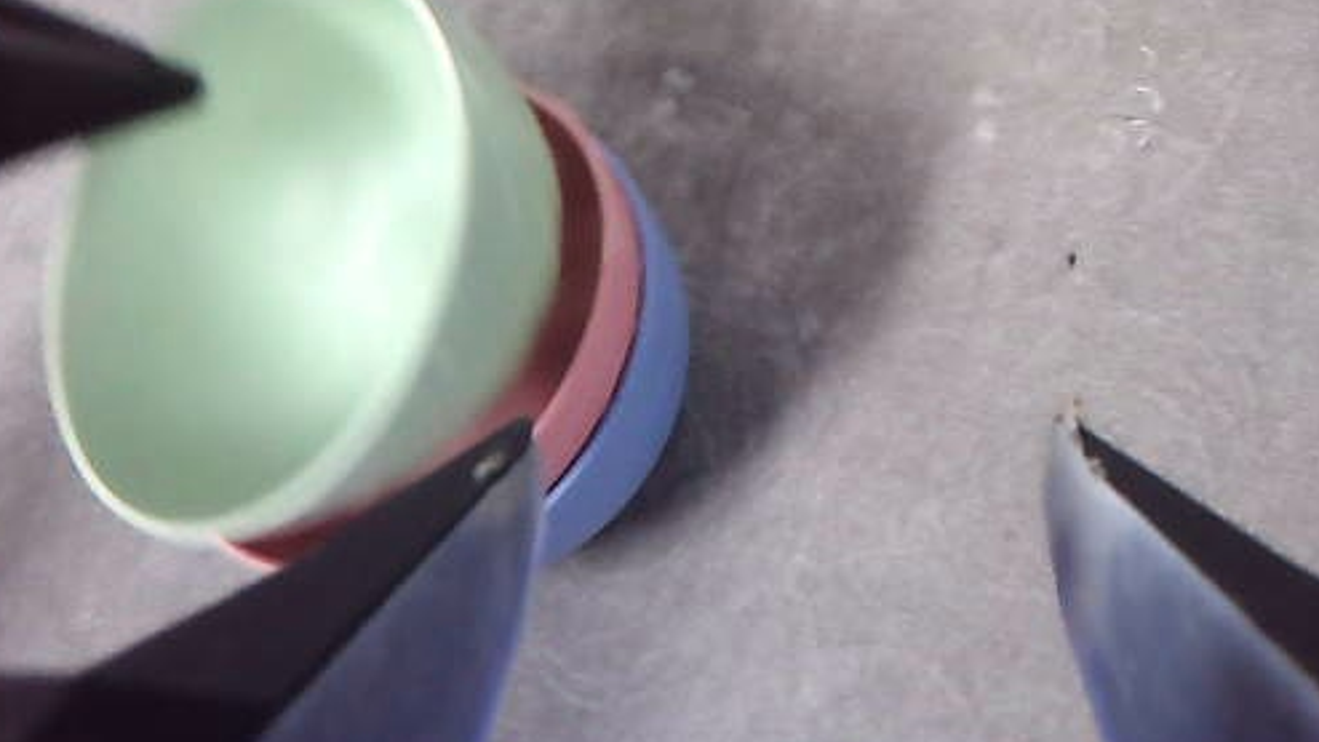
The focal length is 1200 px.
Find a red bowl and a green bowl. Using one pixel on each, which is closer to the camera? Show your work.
Red bowl: pixel (599, 305), depth ≈ 29.1 cm
Green bowl: pixel (284, 249), depth ≈ 32.3 cm
Depths: 29.1 < 32.3
Answer: red bowl
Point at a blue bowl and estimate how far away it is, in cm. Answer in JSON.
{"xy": [644, 383], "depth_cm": 31.8}
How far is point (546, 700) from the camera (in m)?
0.369
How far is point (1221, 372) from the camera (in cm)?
33.2
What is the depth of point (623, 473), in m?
0.324
